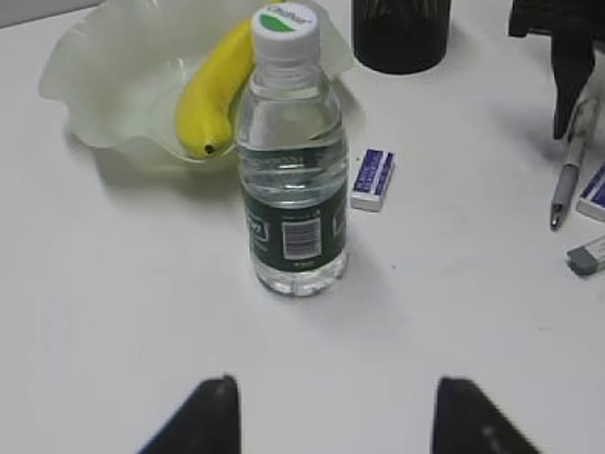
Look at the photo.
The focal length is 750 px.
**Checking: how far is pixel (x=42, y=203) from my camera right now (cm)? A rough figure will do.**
51cm.

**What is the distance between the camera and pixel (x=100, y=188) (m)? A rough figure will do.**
0.52m.

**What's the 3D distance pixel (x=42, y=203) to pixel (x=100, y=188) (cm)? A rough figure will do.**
4cm.

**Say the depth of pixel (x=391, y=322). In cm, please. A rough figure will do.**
43cm.

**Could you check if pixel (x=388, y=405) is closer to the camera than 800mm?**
Yes.

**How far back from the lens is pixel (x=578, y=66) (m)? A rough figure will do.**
0.46m.

